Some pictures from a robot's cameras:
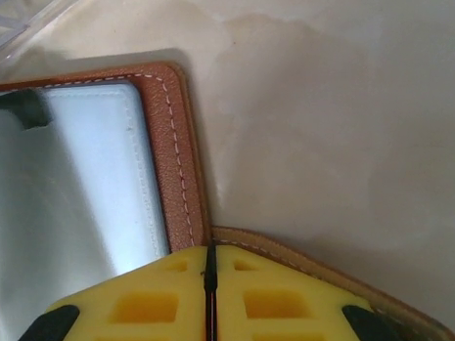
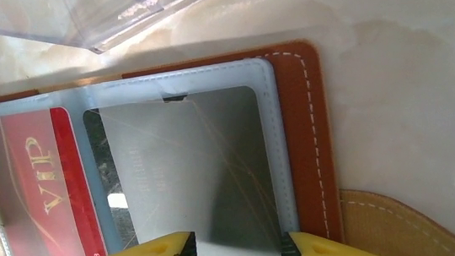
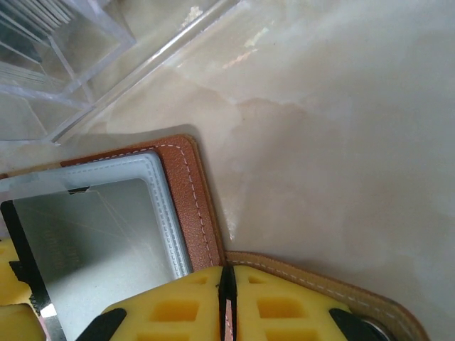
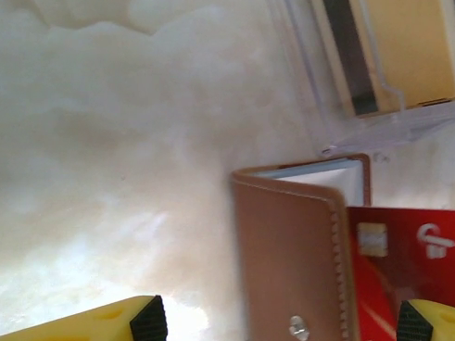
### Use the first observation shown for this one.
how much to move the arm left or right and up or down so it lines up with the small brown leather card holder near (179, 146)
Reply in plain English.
0.8 centimetres to the left and 3.0 centimetres up, then it's aligned.

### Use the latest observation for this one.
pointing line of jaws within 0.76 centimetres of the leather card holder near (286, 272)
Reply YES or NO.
NO

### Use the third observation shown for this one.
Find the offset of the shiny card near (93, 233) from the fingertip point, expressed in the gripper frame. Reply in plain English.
5.1 centimetres to the left, 0.6 centimetres up and 1.6 centimetres forward from the fingertips.

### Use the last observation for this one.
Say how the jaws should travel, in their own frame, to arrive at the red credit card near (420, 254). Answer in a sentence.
Move the gripper 4.0 centimetres to the right, 0.7 centimetres up and 1.7 centimetres forward.

